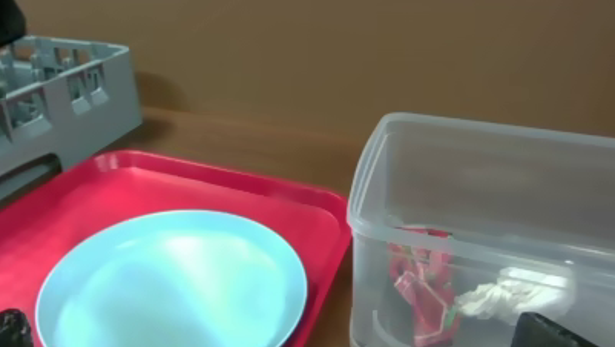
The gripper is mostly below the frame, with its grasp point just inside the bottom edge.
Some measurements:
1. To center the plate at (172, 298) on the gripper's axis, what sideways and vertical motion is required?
7.3 cm to the left, 17.5 cm down.
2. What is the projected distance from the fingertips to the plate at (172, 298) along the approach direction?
~21.2 cm.
